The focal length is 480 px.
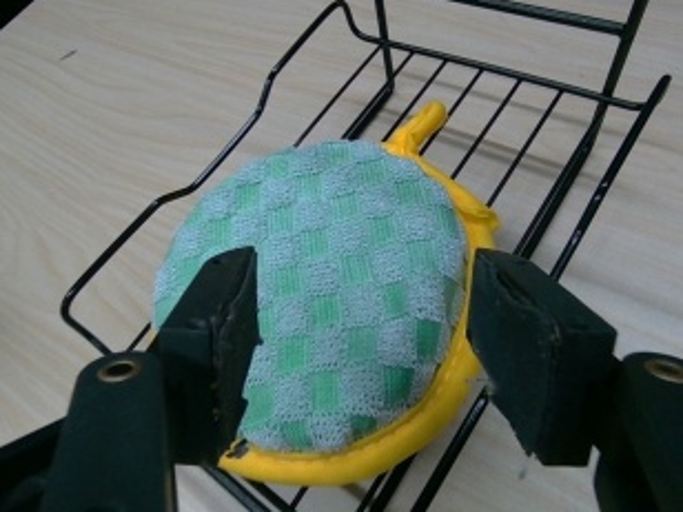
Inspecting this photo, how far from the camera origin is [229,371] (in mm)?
75

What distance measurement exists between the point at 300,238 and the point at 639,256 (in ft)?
0.447

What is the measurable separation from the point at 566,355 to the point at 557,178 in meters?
0.170

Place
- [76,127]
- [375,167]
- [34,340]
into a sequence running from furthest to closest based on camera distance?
[76,127] > [34,340] > [375,167]

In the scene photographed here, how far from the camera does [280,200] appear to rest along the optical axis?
163 mm

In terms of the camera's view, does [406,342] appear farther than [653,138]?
No

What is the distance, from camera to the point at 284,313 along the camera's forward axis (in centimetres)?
14.2

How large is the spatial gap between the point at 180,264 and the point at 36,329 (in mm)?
138

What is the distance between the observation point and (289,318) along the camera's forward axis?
0.141m

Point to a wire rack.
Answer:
(564, 198)

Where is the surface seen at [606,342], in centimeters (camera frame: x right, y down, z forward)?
(3.7, 1.2, 6.9)

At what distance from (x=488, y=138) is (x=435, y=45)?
0.255 feet

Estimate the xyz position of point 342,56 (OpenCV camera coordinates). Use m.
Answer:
(0.001, -0.121, 0.291)

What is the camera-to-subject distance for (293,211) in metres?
0.160

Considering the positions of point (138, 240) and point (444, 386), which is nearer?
point (444, 386)

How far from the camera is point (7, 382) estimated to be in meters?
0.234

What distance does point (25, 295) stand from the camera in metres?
0.259

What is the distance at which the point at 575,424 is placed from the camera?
0.235 feet
